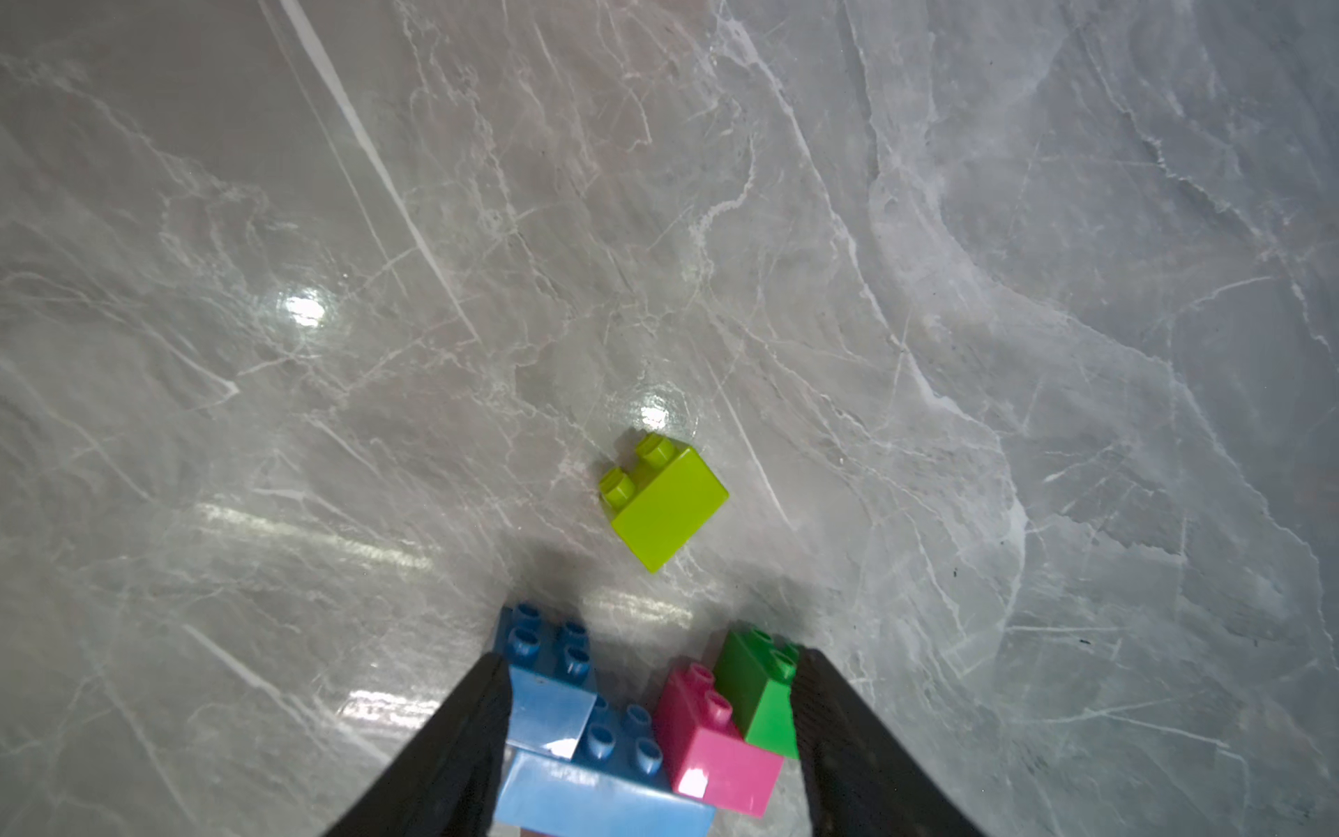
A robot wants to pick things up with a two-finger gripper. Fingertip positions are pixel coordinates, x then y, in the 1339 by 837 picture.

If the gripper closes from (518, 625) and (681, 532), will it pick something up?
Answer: No

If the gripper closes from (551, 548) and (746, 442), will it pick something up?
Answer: Yes

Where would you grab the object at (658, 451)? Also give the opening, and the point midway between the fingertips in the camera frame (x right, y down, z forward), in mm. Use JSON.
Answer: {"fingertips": [[604, 428], [691, 542]], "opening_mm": 48, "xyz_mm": [-2, 24, 158]}

